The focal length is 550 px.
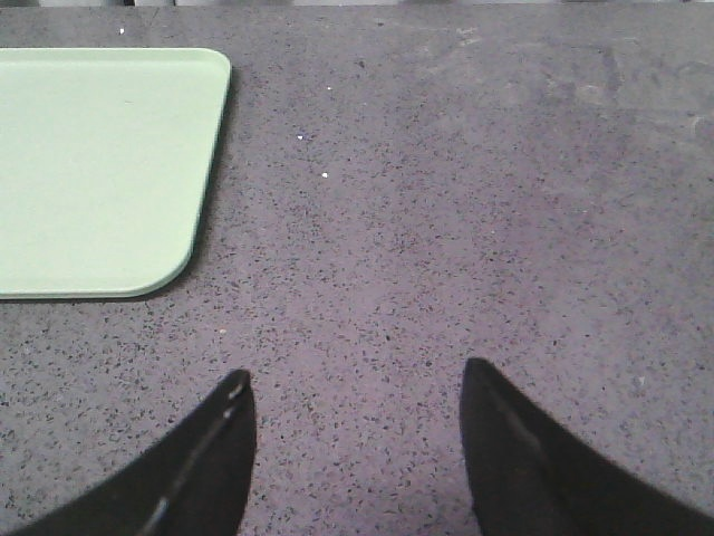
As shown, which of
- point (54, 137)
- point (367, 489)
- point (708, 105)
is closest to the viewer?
point (367, 489)

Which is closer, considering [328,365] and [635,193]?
[328,365]

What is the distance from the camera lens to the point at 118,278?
0.335 meters

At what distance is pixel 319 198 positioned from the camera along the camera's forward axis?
0.385 m

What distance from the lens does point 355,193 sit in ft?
1.275

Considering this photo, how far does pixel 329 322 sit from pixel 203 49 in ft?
0.971

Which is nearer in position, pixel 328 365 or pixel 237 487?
pixel 237 487

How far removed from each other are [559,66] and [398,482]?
39.6 centimetres

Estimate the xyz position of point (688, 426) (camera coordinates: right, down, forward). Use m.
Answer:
(0.170, 0.086, 0.280)

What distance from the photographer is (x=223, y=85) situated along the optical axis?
46.5cm

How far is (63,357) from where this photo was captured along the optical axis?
0.304 metres

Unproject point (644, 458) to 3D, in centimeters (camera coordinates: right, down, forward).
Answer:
(14.1, 9.9, 27.0)

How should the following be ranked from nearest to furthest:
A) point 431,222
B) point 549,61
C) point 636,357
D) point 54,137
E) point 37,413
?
point 37,413 < point 636,357 < point 431,222 < point 54,137 < point 549,61

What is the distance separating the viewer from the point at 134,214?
14.55 inches

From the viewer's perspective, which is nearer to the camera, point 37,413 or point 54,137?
point 37,413

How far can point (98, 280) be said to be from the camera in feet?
1.092

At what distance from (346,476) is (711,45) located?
52.1 cm

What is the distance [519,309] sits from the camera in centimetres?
32.5

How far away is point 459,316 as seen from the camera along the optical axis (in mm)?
322

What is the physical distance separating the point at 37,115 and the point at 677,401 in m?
0.479

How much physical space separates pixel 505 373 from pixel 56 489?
0.753 feet

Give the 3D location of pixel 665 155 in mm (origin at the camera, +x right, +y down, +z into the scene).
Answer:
(234, -74, 416)

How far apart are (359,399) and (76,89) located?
35.9cm
